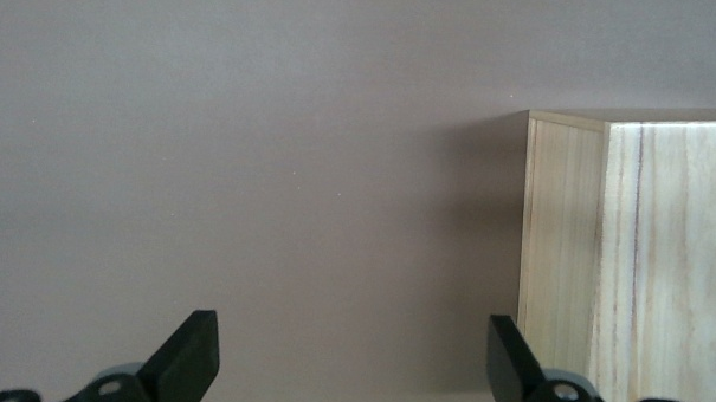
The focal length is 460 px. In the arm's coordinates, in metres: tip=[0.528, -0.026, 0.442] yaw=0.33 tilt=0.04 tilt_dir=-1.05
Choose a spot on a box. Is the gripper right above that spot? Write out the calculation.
Box: at (639, 258)
Spot straight below the gripper: (372, 170)
Offset right in the picture ≈ 0.245 m
Offset up in the picture ≈ -0.056 m
Picture right, in the arm's axes = (cos(yaw), sin(yaw)) = (cos(0.33), sin(0.33)) = (0.946, 0.324)
Picture up, in the arm's axes = (-sin(yaw), cos(yaw)) = (-0.324, 0.946)
Move = offset right × picture right + offset up × picture up = 0.245 × (0.946, 0.324) + (-0.056) × (-0.324, 0.946) = (0.250, 0.026) m
Goal = tip + move = (0.528, -0.026) + (0.250, 0.026) = (0.778, 0.000) m
Length of the move = √(0.250² + 0.026²) = 0.251 m
Lined up (within 0.02 m)? 0.251 ≥ 0.02, so no
